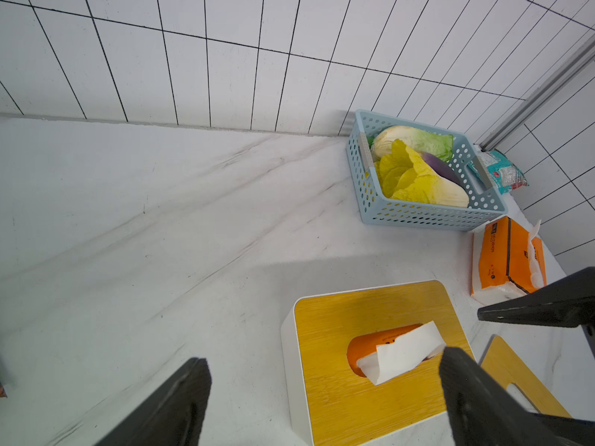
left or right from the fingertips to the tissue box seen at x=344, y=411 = right
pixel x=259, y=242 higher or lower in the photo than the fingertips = higher
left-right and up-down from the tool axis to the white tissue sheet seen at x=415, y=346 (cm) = 9.2 to the right and 10.0 down
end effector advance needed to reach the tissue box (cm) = 7.0
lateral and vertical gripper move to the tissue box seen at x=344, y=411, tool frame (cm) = 3.0 to the right and 15.9 down
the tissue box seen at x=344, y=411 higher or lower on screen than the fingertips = lower
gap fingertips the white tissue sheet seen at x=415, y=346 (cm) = 16.2
